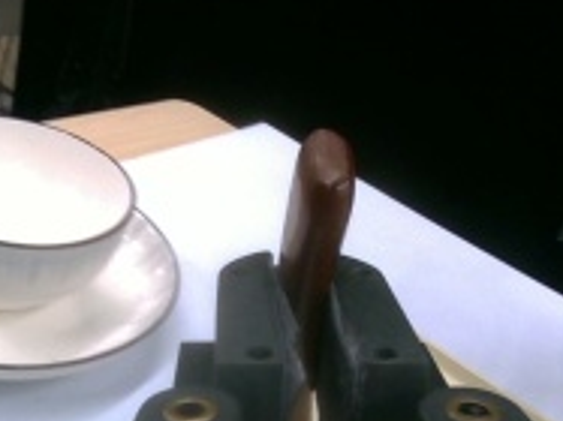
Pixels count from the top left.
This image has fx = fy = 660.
(1) From the spot at <209, 172>, how far is the spot at <281, 175> in cm?
Solution: 7.8 cm.
(2) Assess if the spot at <52, 395> is at a larger distance from the camera than the spot at <281, 175>. Answer yes or no.
Solution: No.
(3) Quick one: depth of the spot at <395, 121> in cm?
Solution: 130.7 cm.
